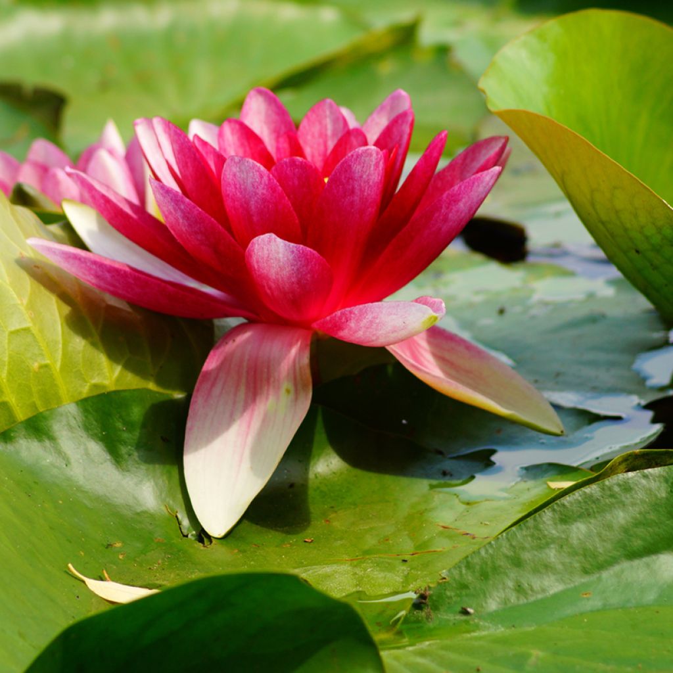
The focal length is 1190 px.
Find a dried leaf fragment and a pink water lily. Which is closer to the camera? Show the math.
Dried leaf fragment: at (112, 588), depth ≈ 24.1 cm
Pink water lily: at (289, 271), depth ≈ 26.7 cm
Depths: 24.1 < 26.7
Answer: dried leaf fragment
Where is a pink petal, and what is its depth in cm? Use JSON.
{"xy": [137, 284], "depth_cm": 28.2}
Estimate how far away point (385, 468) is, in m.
0.287
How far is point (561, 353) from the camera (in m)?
0.355
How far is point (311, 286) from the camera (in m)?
0.273
